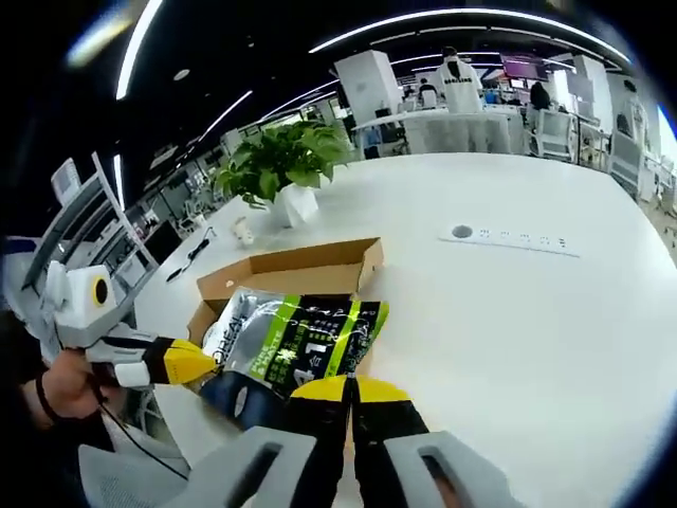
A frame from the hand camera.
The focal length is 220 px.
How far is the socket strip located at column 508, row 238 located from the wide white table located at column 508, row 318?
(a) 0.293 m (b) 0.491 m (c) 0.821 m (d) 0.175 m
d
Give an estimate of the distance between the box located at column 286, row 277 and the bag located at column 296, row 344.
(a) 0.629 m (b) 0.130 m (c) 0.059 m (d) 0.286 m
d
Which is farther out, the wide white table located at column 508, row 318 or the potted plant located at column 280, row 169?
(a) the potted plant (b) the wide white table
a
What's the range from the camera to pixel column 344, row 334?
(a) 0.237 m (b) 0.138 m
b
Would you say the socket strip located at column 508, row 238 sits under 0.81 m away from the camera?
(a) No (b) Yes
b
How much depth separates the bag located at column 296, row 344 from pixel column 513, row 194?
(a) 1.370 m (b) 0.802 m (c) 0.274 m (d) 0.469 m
c
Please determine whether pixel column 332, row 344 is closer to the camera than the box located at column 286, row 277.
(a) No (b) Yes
b
